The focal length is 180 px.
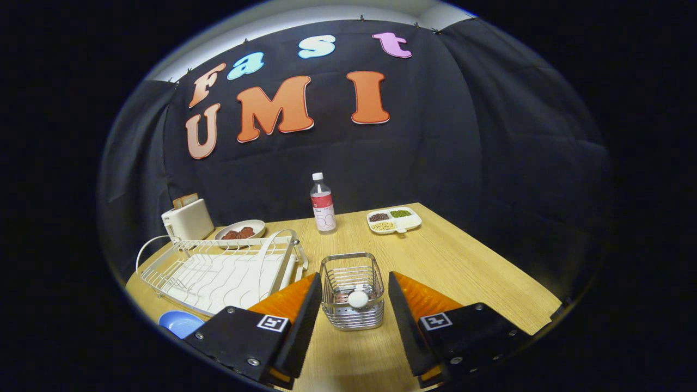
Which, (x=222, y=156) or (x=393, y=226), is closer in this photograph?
(x=393, y=226)

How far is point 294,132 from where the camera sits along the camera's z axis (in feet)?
2.084

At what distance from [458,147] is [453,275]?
605 millimetres

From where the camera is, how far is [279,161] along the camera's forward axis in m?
0.668

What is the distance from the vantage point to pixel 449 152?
64.2 centimetres

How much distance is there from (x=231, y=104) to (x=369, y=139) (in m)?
0.686

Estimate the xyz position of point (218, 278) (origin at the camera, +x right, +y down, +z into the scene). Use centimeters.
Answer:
(-30.8, 19.8, 28.5)

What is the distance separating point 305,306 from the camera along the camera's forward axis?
0.298ft

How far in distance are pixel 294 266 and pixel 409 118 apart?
2.385ft

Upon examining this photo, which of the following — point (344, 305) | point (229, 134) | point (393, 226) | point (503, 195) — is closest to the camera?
point (344, 305)

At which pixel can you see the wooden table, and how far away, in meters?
(468, 272), 0.260 meters

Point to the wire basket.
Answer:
[352,291]

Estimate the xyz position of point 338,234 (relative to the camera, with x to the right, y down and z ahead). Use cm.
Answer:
(-4.0, 10.3, 49.9)

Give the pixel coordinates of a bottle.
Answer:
[322,204]

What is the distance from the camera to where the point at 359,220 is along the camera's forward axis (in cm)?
59.0

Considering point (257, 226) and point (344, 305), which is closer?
point (344, 305)

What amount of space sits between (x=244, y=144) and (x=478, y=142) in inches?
39.50

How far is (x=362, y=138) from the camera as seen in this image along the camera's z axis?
661mm

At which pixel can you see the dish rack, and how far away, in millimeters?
(218, 269), 318 millimeters

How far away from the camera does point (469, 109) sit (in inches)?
21.14

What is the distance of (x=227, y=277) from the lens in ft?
0.970
